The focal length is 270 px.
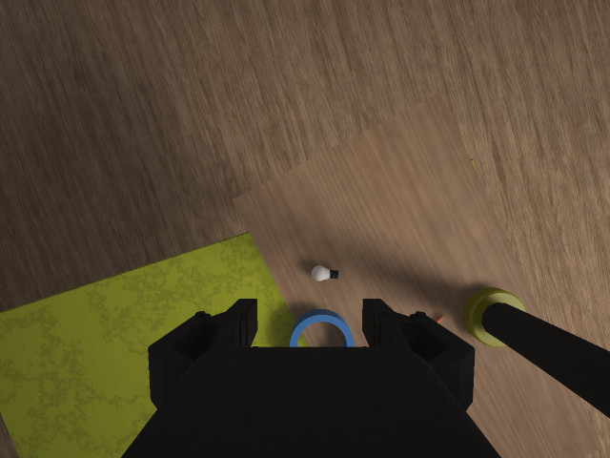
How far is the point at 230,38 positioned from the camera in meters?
1.14

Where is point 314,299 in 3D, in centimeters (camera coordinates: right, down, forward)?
(1.4, 11.1, 43.3)

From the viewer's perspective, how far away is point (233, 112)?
45.50 inches

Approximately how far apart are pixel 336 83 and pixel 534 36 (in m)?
0.86

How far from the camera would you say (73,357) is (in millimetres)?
436

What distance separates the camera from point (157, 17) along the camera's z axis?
1.13 m

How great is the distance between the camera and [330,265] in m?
0.43

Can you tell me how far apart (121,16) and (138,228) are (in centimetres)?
87.4

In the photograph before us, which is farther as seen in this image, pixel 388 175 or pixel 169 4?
pixel 169 4

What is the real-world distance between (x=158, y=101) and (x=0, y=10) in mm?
724

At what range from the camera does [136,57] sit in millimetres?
1135

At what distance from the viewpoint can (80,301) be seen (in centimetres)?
43.0

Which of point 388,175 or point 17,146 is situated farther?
point 17,146

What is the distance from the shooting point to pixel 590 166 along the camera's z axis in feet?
3.92

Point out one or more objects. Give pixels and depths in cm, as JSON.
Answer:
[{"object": "bulb", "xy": [324, 273], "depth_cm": 41.0}]

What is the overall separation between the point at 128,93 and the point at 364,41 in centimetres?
101.6

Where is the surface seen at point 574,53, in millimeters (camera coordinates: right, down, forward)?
(1147, -745, 1162)

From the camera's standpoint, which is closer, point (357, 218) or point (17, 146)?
point (357, 218)
